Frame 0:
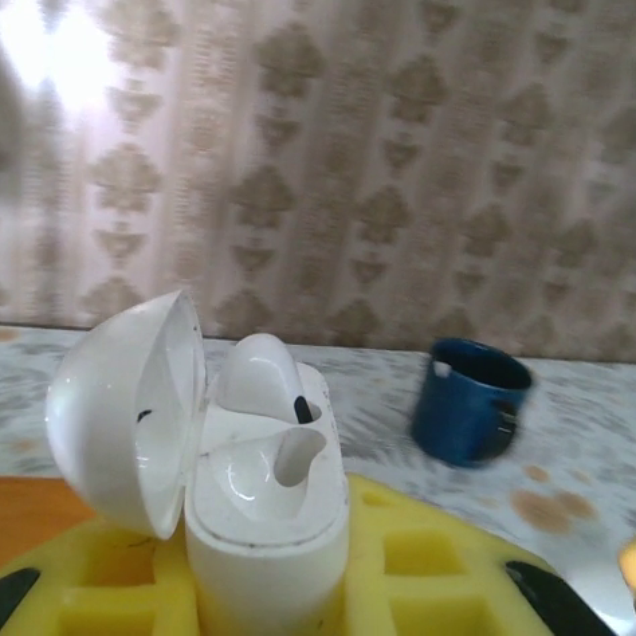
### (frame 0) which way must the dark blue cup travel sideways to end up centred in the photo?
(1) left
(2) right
1

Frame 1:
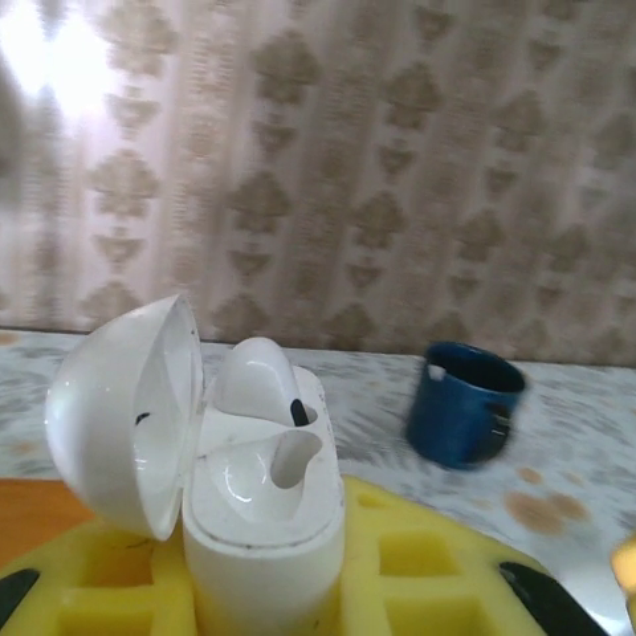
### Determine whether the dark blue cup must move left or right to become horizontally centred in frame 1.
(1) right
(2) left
2

